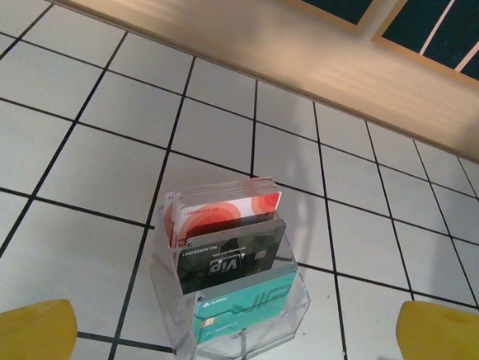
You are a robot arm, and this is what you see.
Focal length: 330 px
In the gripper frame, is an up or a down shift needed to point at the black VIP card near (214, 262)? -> It's down in the gripper's frame.
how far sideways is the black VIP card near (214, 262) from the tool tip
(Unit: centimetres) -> 1.4 centimetres to the left or so.
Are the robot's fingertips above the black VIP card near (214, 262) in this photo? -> No.
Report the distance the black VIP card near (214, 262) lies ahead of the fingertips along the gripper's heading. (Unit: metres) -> Looks like 0.131 metres.
